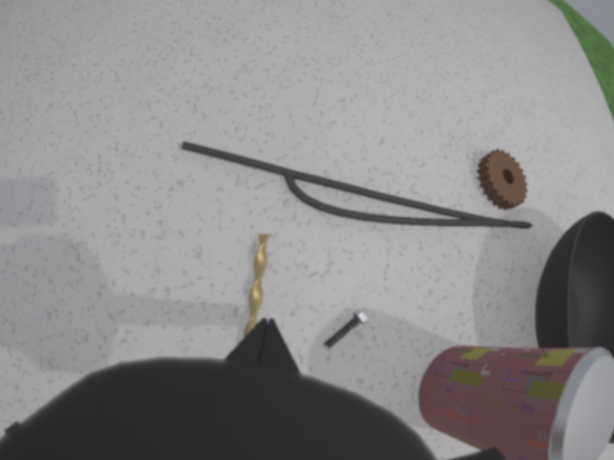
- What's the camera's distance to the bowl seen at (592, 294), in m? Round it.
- 0.24m
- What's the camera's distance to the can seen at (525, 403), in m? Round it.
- 0.11m
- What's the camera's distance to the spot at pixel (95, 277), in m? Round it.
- 0.17m
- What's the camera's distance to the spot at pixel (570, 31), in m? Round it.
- 0.46m
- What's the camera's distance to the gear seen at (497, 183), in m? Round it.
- 0.24m
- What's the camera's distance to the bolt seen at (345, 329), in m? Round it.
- 0.19m
